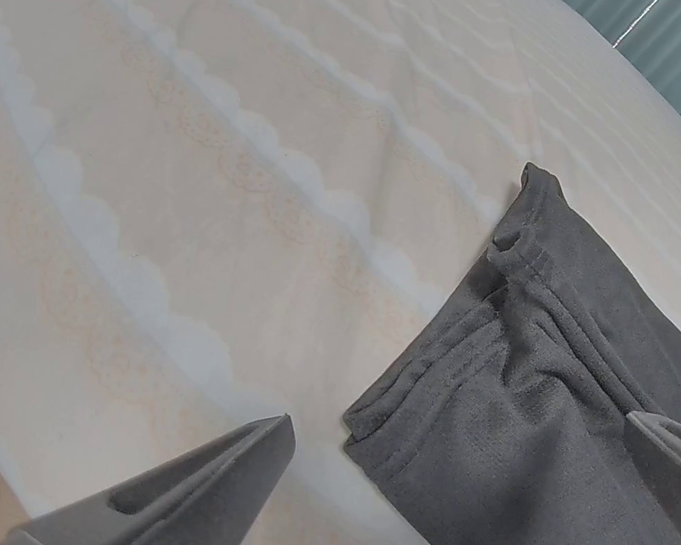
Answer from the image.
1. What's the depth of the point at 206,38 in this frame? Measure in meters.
It's 0.183 m away.
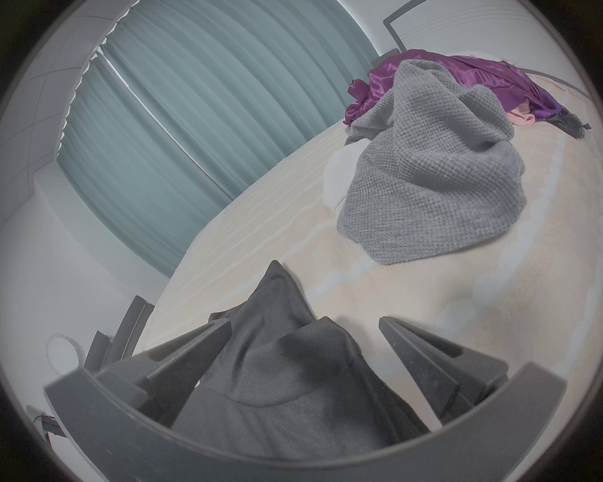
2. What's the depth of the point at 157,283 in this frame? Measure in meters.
It's 1.721 m away.
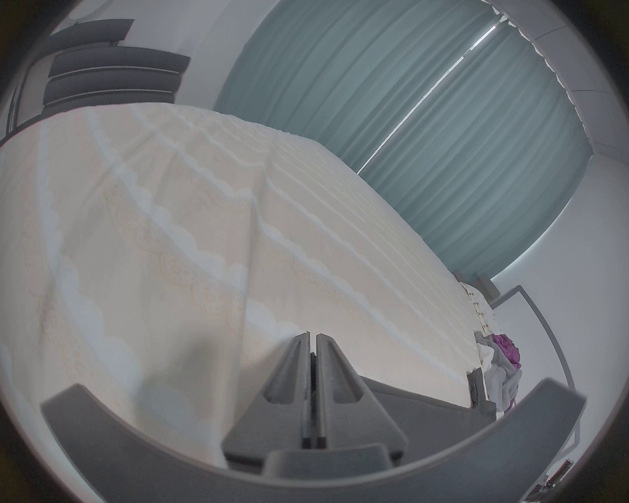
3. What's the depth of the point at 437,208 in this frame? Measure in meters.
It's 1.169 m away.
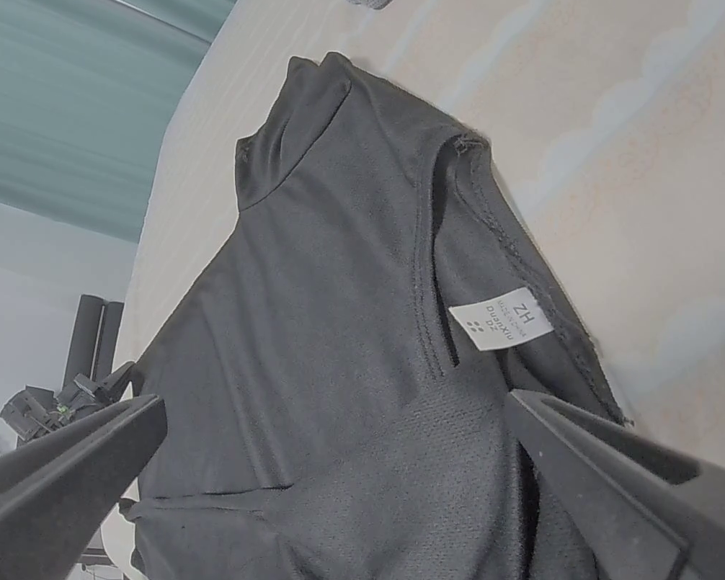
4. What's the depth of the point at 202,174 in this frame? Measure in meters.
It's 0.533 m away.
